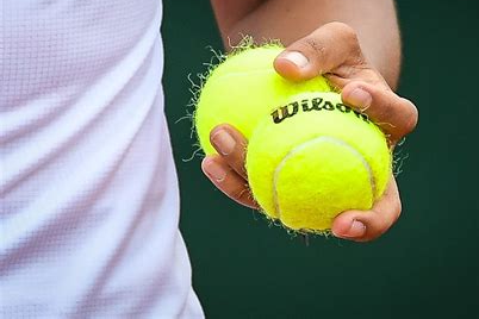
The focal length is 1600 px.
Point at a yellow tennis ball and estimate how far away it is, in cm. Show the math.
Position in the image: (316, 162)
Opposite edges: (249, 179), (386, 143)
Span in pixels = √((386 − 249)² + (179 − 143)²) = 142 px
True span ≈ 6.6 cm
Depth = focal length × true span ÷ span in pixels = 1600 × 6.6 ÷ 142 = 74.4 cm
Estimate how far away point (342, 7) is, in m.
0.865
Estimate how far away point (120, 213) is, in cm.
76.0
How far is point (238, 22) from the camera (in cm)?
89.3
